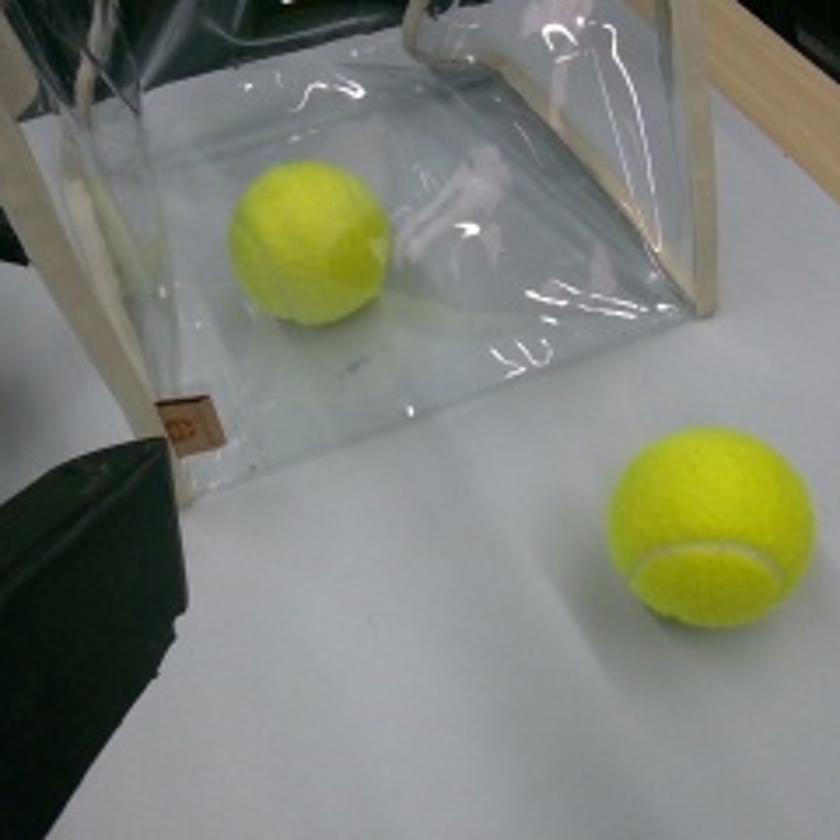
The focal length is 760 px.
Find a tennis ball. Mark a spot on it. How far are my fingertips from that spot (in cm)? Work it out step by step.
Where the fingertips would meet: pixel (545, 463), depth: about 11.2 cm
Tennis ball: pixel (712, 530), depth: about 22.7 cm
Forward = object depth - fingertip depth = 22.7 - 11.2 = 11.5 cm
Right of the fingertips: about 5.9 cm
Down from the fingertips: about 2.7 cm
Distance = sqrt(forward^2 + right^2 + down^2) = sqrt(11.5^2 + 5.9^2 + 2.7^2) = 13.2 cm
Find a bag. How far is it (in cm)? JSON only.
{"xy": [509, 113], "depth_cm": 42.7}
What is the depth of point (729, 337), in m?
0.34
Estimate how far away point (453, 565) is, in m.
0.28
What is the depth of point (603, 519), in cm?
29.5
